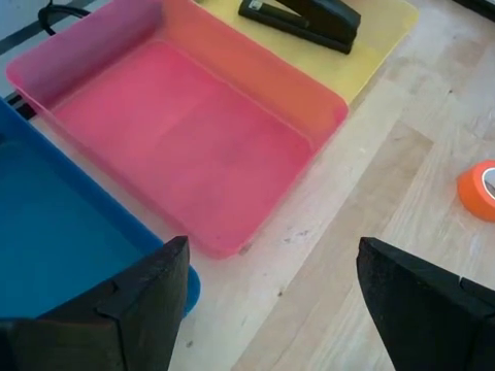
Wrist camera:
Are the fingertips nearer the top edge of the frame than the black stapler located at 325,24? No.
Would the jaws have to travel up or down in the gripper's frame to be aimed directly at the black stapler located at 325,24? It's up.
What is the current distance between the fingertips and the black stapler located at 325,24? 39.2 cm in a straight line.
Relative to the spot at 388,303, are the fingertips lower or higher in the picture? The fingertips are higher in the picture.
